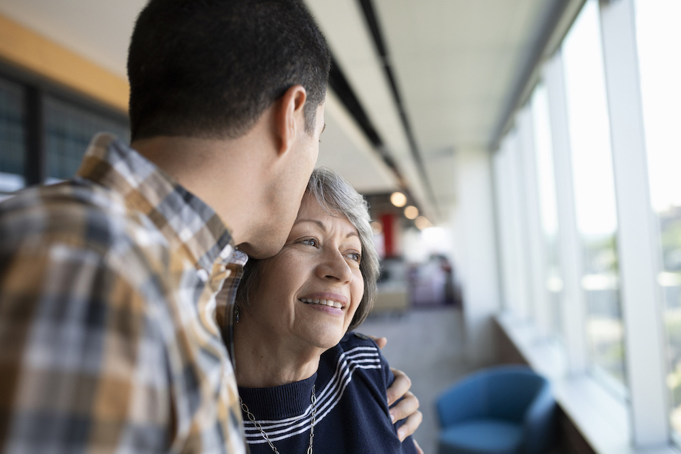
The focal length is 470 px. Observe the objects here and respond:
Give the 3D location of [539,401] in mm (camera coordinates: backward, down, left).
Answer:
(-3287, 1225, -1400)

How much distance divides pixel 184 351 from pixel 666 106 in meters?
2.63

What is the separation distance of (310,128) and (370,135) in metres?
6.84

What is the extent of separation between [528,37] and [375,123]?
2.79 m

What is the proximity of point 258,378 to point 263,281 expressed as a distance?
0.26 meters

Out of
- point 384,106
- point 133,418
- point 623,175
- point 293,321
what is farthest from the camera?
point 384,106

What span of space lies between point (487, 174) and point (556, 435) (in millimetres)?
5357

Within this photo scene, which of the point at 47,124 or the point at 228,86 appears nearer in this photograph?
the point at 228,86

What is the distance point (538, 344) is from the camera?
5.61 m

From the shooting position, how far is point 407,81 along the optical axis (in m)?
4.84

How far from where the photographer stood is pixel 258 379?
1.25 meters

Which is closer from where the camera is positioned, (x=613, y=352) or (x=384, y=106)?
(x=613, y=352)

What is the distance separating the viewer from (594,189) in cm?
352

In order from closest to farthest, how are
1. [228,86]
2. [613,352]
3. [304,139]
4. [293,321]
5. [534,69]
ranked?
1. [228,86]
2. [304,139]
3. [293,321]
4. [613,352]
5. [534,69]

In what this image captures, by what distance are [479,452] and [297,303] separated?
252 centimetres

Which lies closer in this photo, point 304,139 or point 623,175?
point 304,139

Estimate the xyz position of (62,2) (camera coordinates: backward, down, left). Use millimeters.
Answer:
(-3006, -1444, 1783)

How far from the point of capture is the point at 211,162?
732mm

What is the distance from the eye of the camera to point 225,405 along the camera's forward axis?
604 millimetres

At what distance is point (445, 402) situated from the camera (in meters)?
3.62

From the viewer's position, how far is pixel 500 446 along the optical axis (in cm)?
318

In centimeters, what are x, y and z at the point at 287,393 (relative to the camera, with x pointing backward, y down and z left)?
(-122, 44, 14)

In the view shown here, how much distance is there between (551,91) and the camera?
4.15 metres
